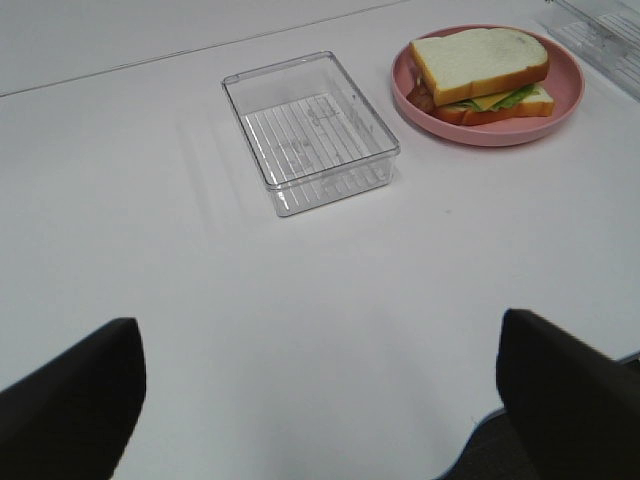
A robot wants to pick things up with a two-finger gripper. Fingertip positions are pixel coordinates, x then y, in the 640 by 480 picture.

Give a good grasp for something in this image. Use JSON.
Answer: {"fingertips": [[346, 134], [408, 148]]}

